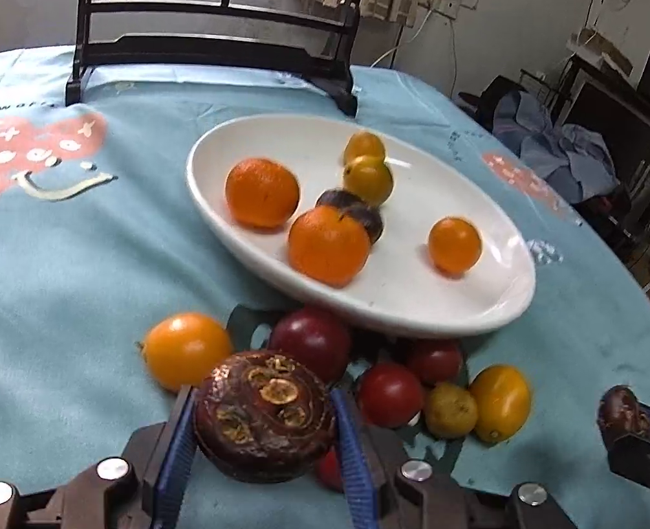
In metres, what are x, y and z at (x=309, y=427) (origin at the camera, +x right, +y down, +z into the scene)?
(-0.003, 0.043, 0.098)

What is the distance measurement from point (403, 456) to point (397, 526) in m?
0.022

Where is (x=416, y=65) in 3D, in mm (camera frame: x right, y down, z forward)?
(329, -673, 1211)

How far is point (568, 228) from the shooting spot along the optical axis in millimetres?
445

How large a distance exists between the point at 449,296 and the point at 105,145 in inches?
11.35

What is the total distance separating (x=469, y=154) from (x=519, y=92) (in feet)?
2.808

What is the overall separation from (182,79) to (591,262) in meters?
0.549

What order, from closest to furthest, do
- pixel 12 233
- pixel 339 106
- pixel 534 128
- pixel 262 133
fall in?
pixel 12 233 < pixel 262 133 < pixel 339 106 < pixel 534 128

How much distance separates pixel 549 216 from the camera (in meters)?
0.439

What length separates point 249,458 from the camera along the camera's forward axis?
0.297 feet

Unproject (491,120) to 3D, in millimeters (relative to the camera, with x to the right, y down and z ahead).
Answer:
(548, -461, 1145)

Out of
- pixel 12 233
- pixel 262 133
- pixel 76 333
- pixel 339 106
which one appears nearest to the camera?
pixel 76 333

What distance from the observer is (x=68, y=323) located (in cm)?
16.2

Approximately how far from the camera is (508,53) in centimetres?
127.9

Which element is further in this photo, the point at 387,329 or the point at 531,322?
the point at 531,322

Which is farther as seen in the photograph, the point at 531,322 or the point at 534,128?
the point at 534,128

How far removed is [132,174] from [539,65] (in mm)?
1670

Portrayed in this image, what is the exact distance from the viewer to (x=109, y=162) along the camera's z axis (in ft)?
0.883

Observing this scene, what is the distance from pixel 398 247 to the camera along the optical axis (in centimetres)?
27.9

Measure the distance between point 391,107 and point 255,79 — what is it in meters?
0.203

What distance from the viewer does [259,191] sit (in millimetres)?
225

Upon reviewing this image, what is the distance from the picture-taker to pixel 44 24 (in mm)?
707

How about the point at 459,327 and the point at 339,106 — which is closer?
the point at 459,327
